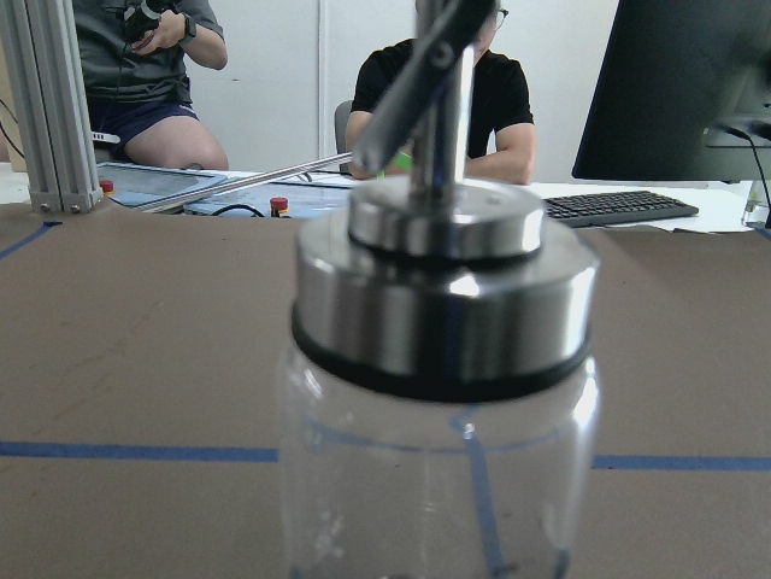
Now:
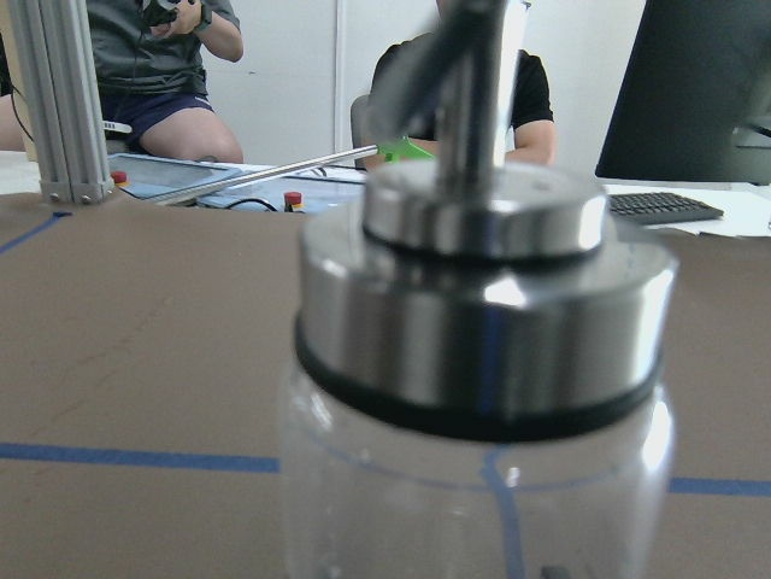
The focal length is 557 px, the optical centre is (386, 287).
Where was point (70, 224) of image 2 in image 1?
[61, 233]
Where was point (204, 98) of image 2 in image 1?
[188, 106]
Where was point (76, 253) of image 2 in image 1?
[68, 261]
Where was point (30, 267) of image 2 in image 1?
[24, 275]
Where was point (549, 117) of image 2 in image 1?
[530, 120]
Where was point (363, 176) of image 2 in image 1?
[347, 181]
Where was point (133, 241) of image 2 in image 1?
[123, 248]
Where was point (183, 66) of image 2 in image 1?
[167, 75]
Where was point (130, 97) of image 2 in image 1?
[115, 106]
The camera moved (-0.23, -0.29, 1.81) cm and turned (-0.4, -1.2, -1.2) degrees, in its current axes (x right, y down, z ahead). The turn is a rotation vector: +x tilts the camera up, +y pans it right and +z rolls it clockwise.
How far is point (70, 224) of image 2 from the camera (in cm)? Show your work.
Same point in image 1: (61, 233)
Lens distortion: small
Corrected for the turn = (61, 233) rotated by (0.4, 1.2, 1.2) degrees = (77, 223)
Parallax in x = 77 - 70 = 7 px, too small to triangulate
Depth by eye: about 55.1 cm
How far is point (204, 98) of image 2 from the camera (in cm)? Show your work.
Same point in image 1: (188, 106)
Lens distortion: small
Corrected for the turn = (188, 106) rotated by (0.4, 1.2, 1.2) degrees = (204, 99)
Parallax in y = 99 - 98 = 1 px, too small to triangulate
Depth by eye: about 158.0 cm
